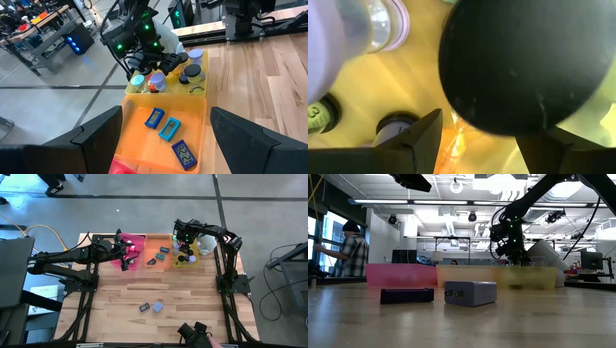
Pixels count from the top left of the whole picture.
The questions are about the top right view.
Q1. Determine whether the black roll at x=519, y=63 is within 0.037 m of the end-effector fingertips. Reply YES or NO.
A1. NO

